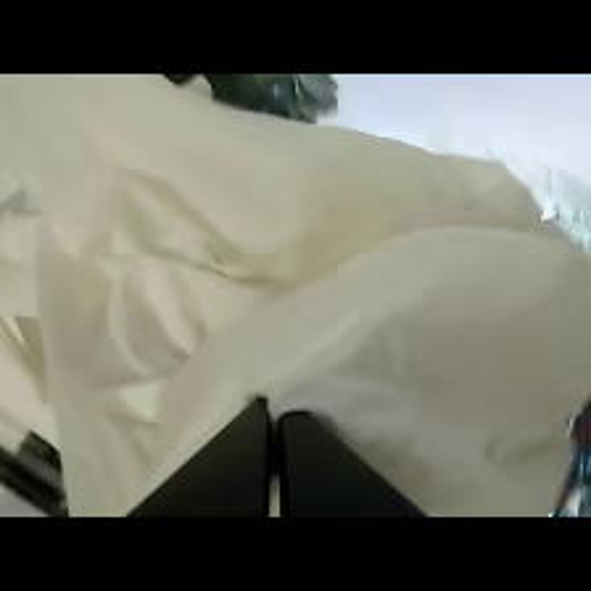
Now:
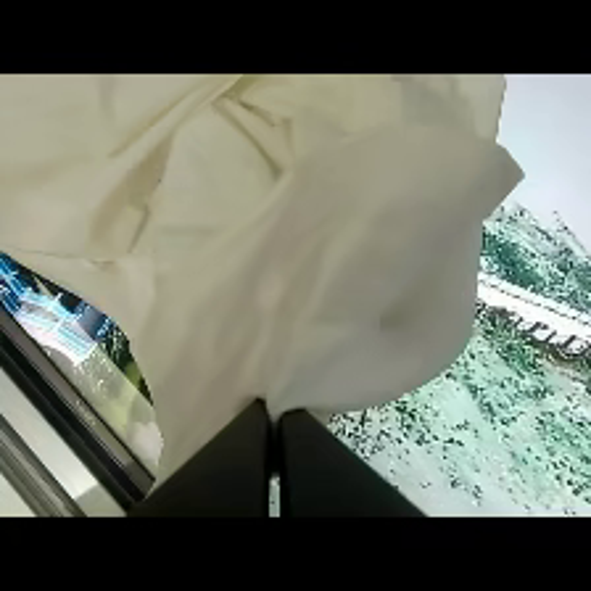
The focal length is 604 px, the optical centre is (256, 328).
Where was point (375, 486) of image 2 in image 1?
on the gripper
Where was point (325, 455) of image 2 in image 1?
on the gripper
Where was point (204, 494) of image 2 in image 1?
on the gripper
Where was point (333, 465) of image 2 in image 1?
on the gripper
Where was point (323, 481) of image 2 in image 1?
on the gripper
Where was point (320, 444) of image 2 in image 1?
on the gripper
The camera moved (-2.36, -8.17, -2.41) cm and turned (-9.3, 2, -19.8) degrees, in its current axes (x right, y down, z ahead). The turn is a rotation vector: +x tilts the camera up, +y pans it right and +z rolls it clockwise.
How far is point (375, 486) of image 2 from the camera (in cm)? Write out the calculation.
Match in image 1: it moves with the camera, so can't triangulate
Estimated depth ≈ 14.1 cm
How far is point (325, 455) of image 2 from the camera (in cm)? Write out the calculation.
Match in image 1: it moves with the camera, so can't triangulate
Estimated depth ≈ 15.7 cm
